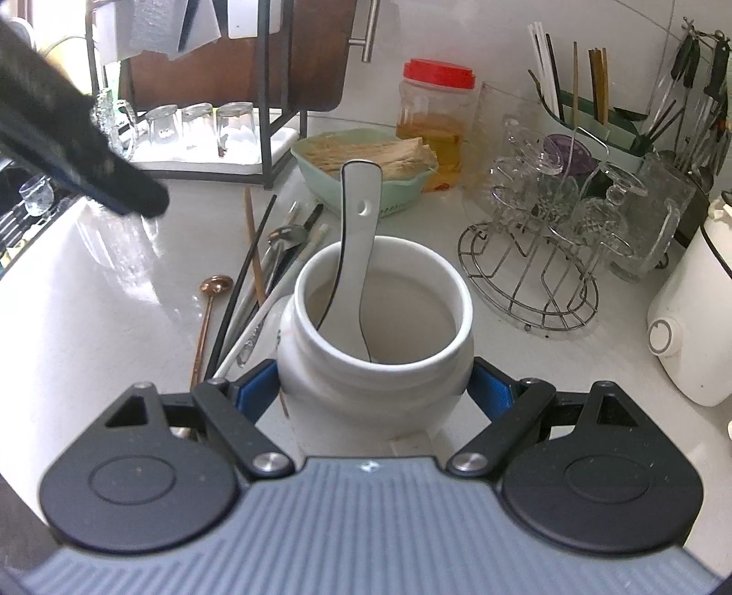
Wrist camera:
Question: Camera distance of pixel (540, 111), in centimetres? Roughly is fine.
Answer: 34

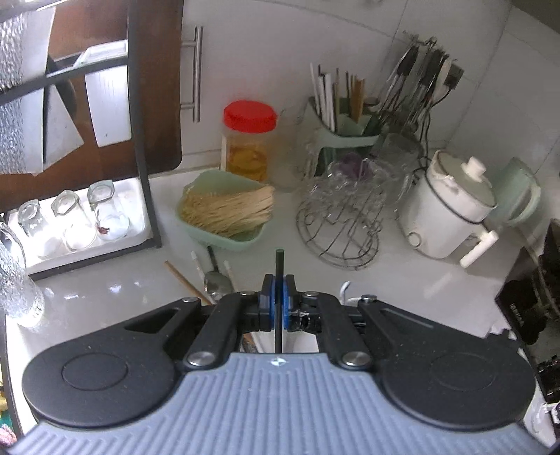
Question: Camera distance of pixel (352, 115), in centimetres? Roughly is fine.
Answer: 50

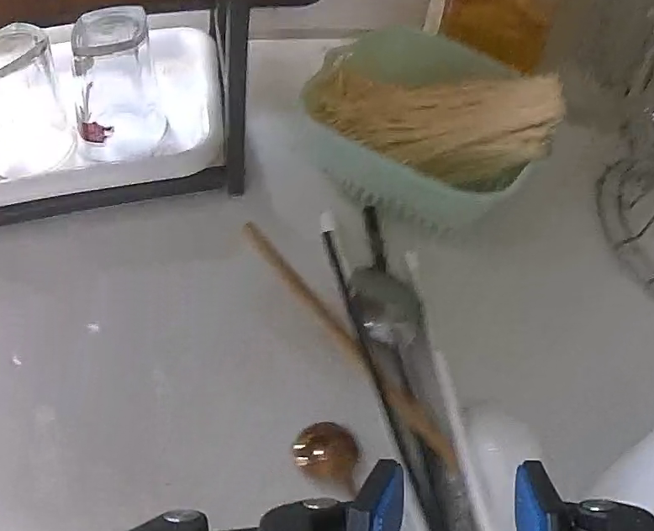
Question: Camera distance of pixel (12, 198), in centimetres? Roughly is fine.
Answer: 35

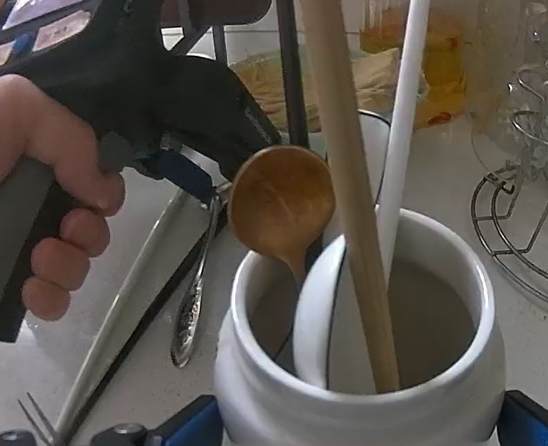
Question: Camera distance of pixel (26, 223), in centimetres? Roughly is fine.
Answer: 18

